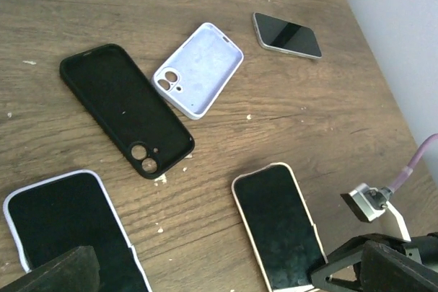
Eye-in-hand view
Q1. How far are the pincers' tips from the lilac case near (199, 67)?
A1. Approximately 12.8 inches

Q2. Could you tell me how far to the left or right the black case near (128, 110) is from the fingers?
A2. Left: 4.3 inches

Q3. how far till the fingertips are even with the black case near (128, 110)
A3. Approximately 9.0 inches

